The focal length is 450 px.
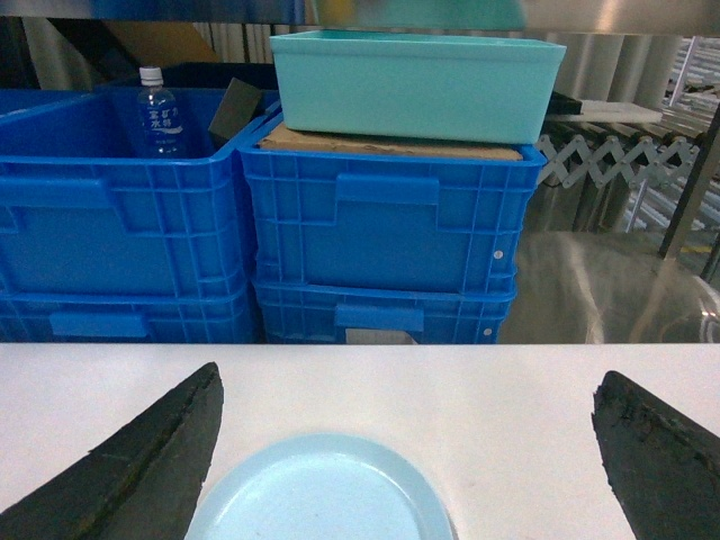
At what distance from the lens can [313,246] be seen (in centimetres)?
50.3

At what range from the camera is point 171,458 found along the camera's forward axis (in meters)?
0.077

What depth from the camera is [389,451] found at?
1.230 feet

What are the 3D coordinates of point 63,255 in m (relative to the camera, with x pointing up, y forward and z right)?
(0.025, 0.467, -0.318)

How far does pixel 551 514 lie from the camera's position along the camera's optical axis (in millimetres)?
346

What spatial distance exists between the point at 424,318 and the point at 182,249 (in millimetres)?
282

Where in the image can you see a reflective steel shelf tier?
(596,280)

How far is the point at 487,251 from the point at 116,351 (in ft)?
1.395

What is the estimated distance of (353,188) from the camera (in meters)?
0.453

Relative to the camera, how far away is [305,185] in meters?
0.466

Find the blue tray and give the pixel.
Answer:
[320,495]

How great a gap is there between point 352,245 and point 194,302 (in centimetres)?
18.4

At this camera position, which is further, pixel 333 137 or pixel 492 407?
pixel 333 137

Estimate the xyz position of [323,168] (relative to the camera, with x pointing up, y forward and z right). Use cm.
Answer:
(11.3, 45.6, -4.5)

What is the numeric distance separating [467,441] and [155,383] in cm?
31.2

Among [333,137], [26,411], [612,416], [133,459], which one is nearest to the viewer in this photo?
[133,459]

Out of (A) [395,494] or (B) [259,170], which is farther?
(B) [259,170]

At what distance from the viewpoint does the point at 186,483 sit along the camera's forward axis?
0.083 meters

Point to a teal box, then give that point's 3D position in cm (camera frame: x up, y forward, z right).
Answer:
[416,86], at (21.0, 48.5, 5.3)

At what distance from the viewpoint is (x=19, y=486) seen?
35.8 cm
